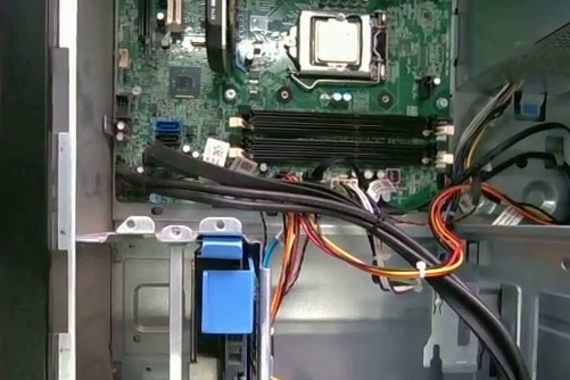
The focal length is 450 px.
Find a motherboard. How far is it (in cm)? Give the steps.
Pixel: (266, 66)
Endpoints: (114, 79), (449, 83)
Size in the image = √((449 - 114)² + (83 - 79)²) = 335 px
Real size ≈ 24.6 cm
Depth = focal length · real size / size in the image = 450 · 24.6 / 335 = 33.0 cm
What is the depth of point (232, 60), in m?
0.311
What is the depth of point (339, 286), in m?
0.350
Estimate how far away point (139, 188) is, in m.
0.298
